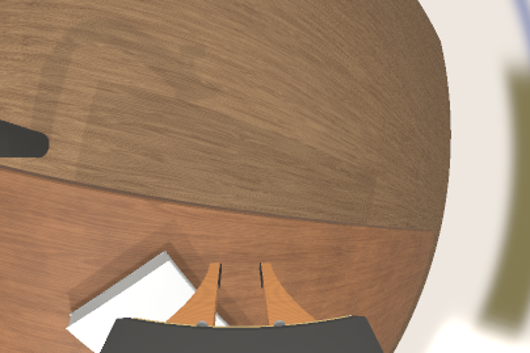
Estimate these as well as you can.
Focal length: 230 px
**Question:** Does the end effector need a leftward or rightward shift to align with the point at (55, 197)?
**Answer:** left

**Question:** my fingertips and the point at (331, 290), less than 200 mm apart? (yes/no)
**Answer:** no

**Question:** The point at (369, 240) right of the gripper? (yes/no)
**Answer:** yes

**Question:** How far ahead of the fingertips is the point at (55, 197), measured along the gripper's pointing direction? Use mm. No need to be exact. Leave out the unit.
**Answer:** 34

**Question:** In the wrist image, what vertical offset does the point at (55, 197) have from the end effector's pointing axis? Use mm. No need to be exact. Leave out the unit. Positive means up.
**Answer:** +34

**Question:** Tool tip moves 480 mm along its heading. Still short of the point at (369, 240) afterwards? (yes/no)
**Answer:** no

